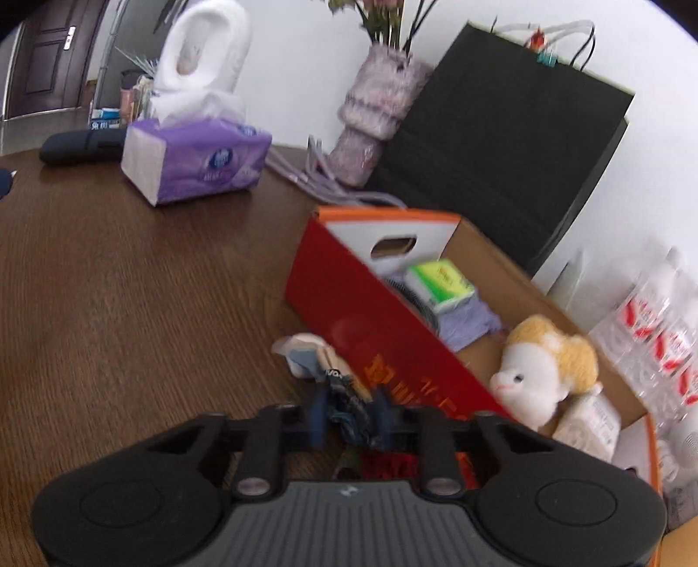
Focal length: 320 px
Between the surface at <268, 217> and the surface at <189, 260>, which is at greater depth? The surface at <268, 217>
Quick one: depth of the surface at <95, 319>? 14.8 cm
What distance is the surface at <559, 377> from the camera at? 23.0 cm
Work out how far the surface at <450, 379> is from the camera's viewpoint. 14.8 cm
